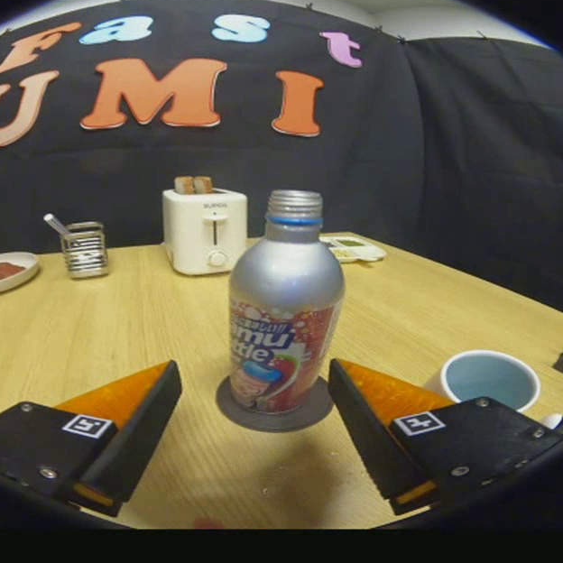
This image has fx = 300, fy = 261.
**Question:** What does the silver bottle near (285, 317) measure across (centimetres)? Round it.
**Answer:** 6 centimetres

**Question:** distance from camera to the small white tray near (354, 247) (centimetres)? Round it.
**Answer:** 55 centimetres

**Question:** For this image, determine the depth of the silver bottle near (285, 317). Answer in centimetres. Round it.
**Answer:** 14 centimetres

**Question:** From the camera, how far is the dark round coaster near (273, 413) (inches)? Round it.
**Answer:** 7 inches

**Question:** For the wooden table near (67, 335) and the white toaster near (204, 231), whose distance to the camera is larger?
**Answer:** the white toaster

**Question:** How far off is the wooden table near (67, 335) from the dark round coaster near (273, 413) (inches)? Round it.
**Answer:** 9 inches

